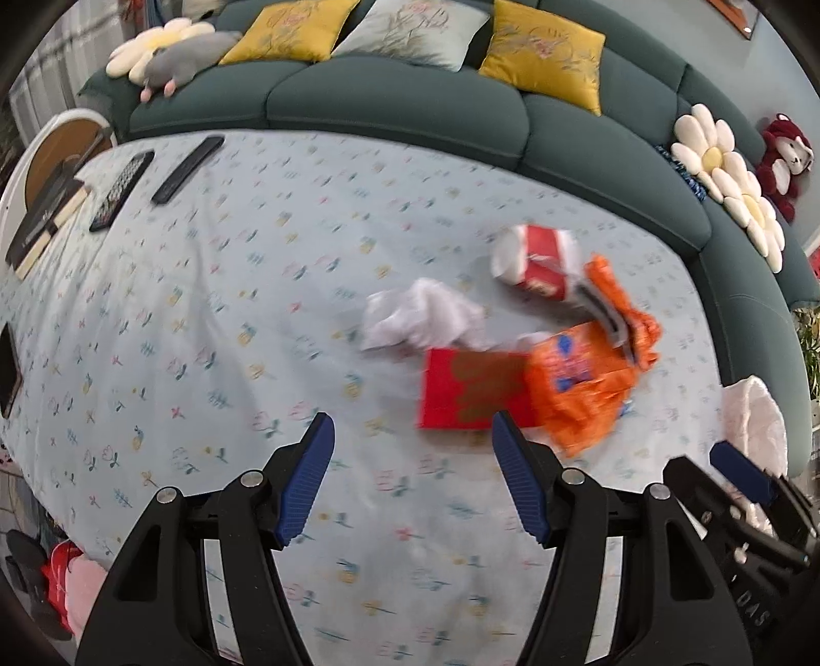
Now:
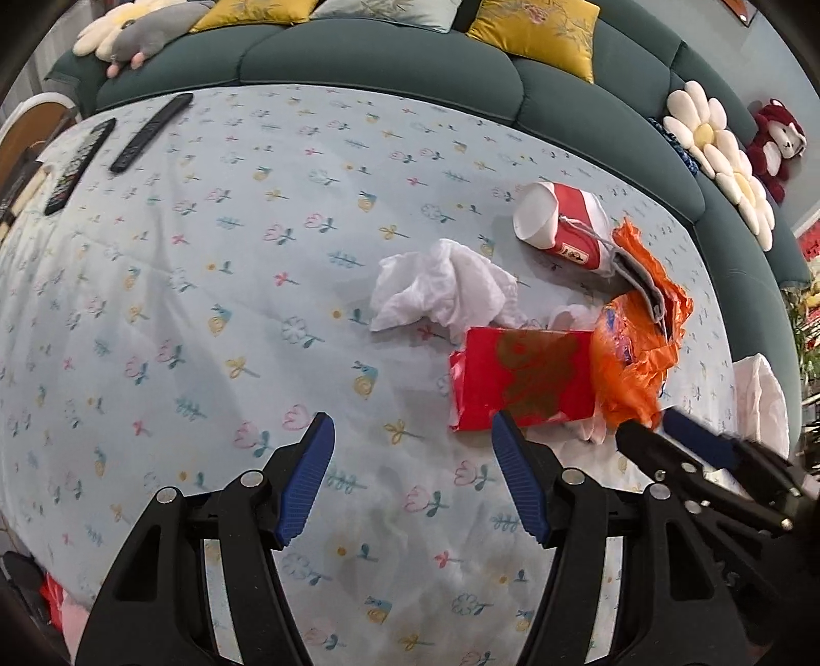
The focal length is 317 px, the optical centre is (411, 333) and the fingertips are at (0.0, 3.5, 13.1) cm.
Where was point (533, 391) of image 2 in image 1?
[481, 401]
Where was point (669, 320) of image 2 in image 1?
[632, 345]
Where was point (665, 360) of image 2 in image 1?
[625, 381]
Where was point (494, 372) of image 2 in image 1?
[449, 384]
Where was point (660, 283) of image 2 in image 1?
[622, 311]
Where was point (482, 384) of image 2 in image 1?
[439, 394]
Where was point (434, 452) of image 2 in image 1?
[403, 445]
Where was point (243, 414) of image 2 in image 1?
[260, 405]
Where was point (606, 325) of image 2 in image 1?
[557, 349]
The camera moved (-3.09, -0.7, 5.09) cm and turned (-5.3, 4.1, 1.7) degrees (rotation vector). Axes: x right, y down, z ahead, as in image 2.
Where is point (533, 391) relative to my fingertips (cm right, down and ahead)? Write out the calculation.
Same point in image 1: (481, 401)
Lens distortion: small
Corrected for the turn = (481, 401) rotated by (5.3, -4.1, -1.7) degrees = (458, 368)
Disparity in x = 458 − 533 = -75 px
Pixels from centre = 458 − 411 = 47 px
Depth = (focal length × move right − pixels from centre × move ahead) ÷ disparity = (317 × (-3.09) − 47 × 5.09) ÷ (-75) = (-979.53 − 239.23) ÷ (-75) = -1218.76 ÷ (-75) = 16.3 cm
Right of the camera ≈ 6.7 cm
Down from the camera ≈ 3.2 cm
From the fingertips = (right, down, depth) − fingertips = (6.7, 3.2, 16.3) − (0.0, 3.5, 13.1) = (6.7, -0.3, 3.2) cm
If I closed now, would that point be between the fingertips? no
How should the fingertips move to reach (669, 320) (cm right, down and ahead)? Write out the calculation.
Same point in image 1: (632, 345)
Lens distortion: too large to triangulate
Estimated depth ≈ 19.6 cm
Right of the camera ≈ 21.2 cm
Down from the camera ≈ -1.0 cm
From the fingertips = (right, down, depth) − fingertips = (21.2, -1.0, 19.6) − (0.0, 3.5, 13.1) = (21.2, -4.5, 6.5) cm
If I closed now, would that point be between the fingertips? no
